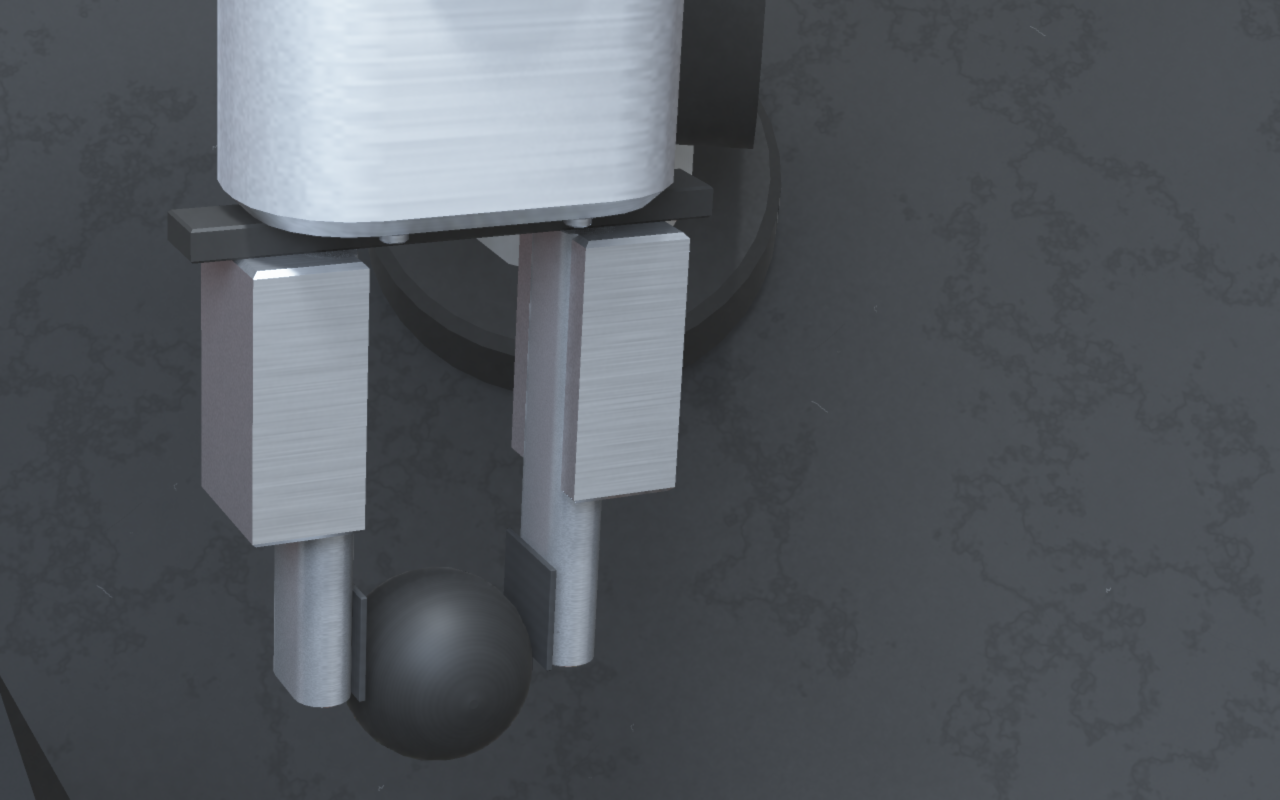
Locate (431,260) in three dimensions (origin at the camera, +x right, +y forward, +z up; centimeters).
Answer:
(-7.0, 91.7, 4.7)

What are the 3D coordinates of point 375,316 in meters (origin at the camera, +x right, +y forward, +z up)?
(-0.091, 0.947, 0.029)

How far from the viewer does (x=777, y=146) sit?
94.3cm

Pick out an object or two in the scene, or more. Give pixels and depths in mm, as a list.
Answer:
- ball (442, 664): 493 mm

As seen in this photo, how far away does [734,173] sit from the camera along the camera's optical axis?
93.3 centimetres

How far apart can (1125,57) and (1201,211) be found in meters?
0.068

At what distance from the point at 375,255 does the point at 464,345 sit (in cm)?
4.5

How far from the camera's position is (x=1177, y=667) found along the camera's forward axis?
2.934 ft

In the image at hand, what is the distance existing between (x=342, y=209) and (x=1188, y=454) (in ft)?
1.757

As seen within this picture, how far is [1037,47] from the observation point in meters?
0.999

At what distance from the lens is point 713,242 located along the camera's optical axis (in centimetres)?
92.2

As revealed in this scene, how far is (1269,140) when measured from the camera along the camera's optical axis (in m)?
0.983

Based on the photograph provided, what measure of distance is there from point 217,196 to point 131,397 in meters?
0.083

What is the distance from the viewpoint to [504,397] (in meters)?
0.934

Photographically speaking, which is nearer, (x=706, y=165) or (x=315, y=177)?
(x=315, y=177)

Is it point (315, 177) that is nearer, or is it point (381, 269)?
point (315, 177)

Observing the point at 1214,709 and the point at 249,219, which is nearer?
the point at 249,219

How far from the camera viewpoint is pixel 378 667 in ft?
1.626
